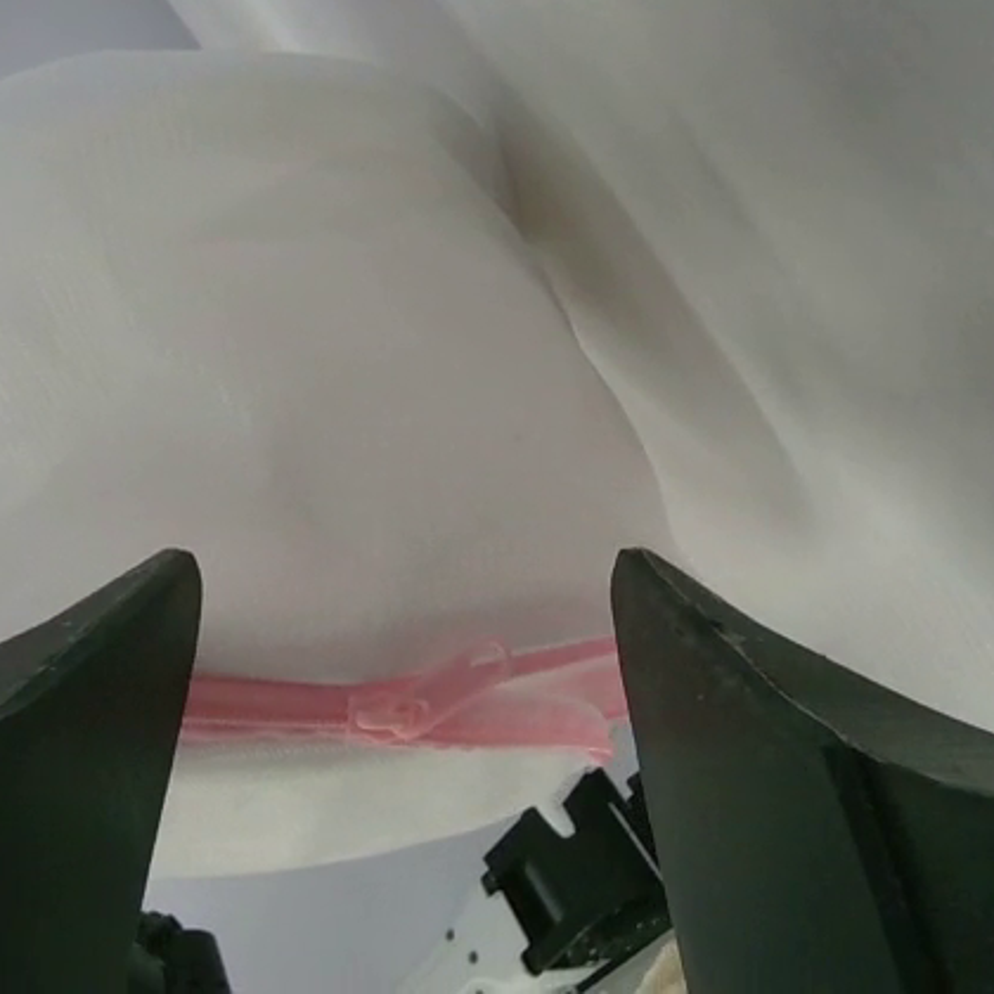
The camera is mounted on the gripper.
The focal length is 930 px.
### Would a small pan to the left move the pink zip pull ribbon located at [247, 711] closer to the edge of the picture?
no

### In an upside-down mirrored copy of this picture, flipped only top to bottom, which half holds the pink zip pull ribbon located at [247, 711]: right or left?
left

